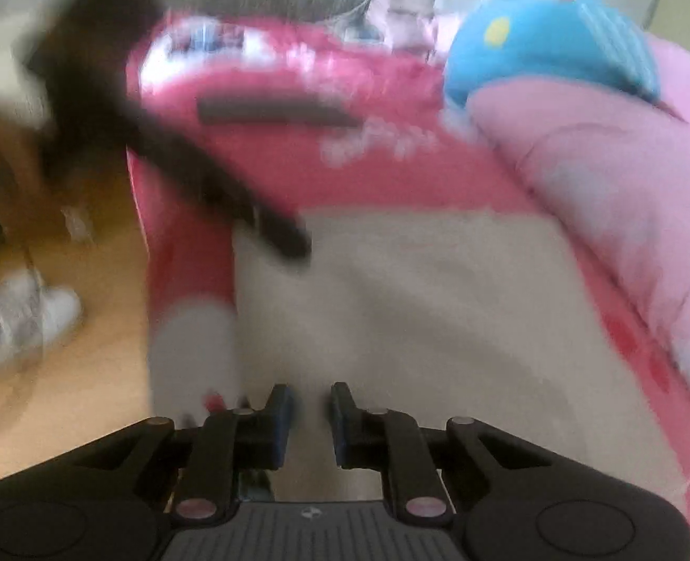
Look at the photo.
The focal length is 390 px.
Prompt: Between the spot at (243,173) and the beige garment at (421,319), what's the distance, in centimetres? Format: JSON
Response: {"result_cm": 16.7}

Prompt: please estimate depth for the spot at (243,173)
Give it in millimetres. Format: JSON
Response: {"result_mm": 273}

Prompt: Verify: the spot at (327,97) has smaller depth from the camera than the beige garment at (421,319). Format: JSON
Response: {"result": false}

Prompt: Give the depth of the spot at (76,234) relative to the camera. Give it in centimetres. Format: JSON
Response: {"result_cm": 74.5}

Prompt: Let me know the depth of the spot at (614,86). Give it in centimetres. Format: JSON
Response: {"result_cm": 37.3}

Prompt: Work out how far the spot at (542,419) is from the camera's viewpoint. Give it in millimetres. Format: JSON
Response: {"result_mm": 162}

